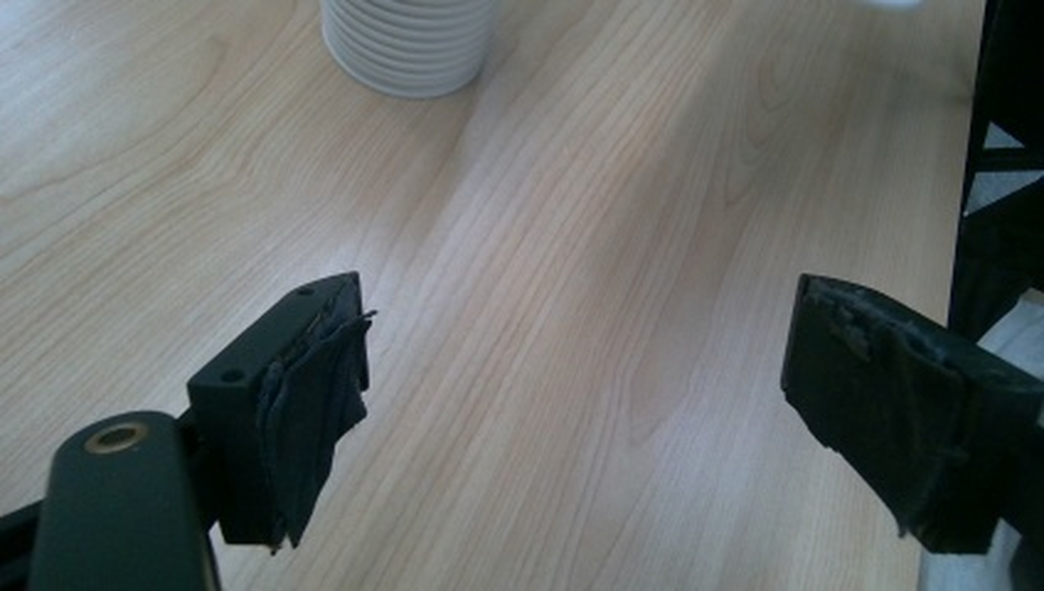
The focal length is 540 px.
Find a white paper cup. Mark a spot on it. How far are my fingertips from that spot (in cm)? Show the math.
Where the fingertips would meet: at (569, 305), depth ≈ 11.2 cm
White paper cup: at (407, 45), depth ≈ 20.6 cm
Ahead = object depth − fingertip depth = 20.6 − 11.2 = 9.4 cm
Right of the fingertips ≈ -5.4 cm
Down from the fingertips ≈ -9.9 cm
Total distance = √(ahead² + right² + down²) = √(9.4² + (-5.4)² + (-9.9)²) = 14.7 cm
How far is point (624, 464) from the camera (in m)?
0.194
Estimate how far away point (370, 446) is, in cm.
17.4
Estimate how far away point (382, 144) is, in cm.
21.9
